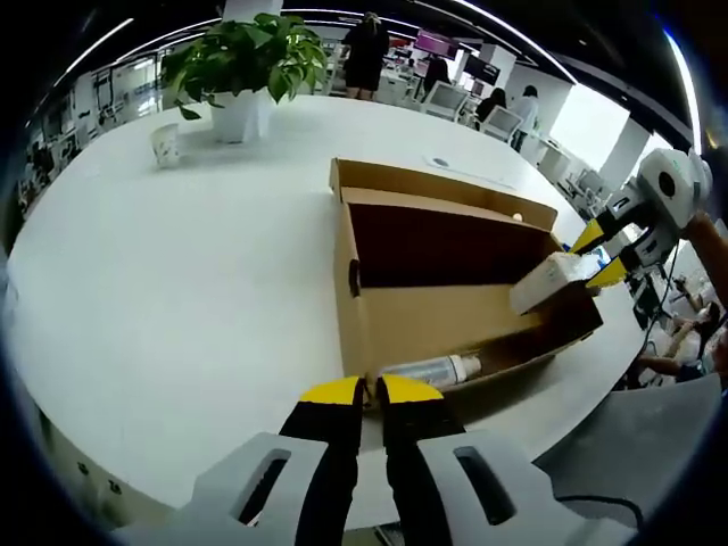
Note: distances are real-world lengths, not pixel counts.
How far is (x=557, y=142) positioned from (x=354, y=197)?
590.9cm

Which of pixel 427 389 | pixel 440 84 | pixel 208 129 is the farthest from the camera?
pixel 440 84

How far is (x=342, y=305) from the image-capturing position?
201 mm

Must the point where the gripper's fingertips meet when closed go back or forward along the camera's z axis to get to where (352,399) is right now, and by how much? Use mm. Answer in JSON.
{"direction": "back", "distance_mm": 39}

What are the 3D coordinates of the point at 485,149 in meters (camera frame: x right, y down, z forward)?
(0.436, -0.471, 0.774)

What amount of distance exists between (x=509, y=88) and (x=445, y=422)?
7.38 m

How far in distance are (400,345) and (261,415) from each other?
0.14m

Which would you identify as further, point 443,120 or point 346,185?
point 443,120

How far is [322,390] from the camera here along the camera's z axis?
0.09 m

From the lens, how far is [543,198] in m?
0.62

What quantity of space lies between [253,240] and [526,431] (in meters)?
0.39

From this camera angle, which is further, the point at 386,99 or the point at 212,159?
the point at 386,99

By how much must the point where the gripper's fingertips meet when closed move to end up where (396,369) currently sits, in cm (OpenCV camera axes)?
(2.2, 2.7, 5.6)

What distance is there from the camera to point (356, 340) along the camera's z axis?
0.472ft

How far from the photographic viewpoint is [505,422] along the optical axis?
7.42 inches

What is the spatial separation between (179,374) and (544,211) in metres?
0.49

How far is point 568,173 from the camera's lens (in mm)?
3435

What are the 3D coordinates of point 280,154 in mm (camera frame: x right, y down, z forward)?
(-181, -231, 410)

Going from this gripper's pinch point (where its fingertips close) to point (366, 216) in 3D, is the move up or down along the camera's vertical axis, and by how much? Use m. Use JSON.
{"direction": "up", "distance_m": 0.099}

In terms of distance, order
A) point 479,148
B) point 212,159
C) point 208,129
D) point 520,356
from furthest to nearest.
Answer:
1. point 479,148
2. point 208,129
3. point 212,159
4. point 520,356

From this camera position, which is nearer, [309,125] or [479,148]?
[309,125]

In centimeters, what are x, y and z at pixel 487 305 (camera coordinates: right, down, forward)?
(14.5, 4.3, 27.8)

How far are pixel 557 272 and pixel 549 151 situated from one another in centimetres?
530.6

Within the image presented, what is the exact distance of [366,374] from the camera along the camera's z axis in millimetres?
121

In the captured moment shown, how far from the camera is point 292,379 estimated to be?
0.18 m

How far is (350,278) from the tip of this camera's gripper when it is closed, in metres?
0.06

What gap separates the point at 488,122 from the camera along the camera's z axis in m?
2.28
